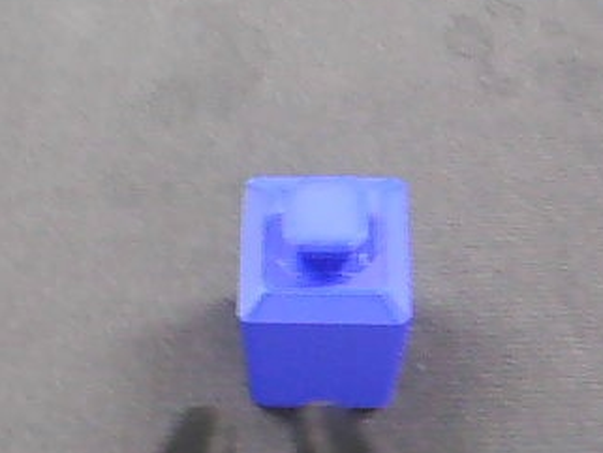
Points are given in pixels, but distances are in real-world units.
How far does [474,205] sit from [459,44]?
77 mm

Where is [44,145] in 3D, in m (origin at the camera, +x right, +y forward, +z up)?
(-0.099, 0.354, 0.031)

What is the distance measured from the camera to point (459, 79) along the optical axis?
1.222 ft

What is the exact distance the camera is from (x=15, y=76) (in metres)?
0.372

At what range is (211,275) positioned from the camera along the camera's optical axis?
32.7cm

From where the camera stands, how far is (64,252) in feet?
1.087

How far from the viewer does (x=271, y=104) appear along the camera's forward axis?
366 mm

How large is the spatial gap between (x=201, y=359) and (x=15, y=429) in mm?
64

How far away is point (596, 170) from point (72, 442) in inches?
8.34

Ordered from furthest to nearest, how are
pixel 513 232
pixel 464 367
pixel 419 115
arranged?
pixel 419 115
pixel 513 232
pixel 464 367

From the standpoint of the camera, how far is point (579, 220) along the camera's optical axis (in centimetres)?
34.0

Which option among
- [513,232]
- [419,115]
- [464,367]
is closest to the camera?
[464,367]

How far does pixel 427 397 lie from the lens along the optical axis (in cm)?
30.6

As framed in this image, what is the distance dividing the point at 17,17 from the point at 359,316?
225 millimetres

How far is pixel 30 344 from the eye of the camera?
12.34 inches

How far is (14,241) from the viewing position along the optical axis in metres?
0.333

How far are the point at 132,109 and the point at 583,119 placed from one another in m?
0.174

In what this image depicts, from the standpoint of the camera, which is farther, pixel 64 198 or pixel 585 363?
pixel 64 198

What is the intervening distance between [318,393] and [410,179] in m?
0.100

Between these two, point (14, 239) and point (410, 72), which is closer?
point (14, 239)

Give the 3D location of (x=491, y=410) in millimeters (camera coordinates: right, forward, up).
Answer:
(62, 304, -60)

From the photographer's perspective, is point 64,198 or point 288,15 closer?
point 64,198

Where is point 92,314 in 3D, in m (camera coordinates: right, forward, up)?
(-0.072, 0.319, -0.031)
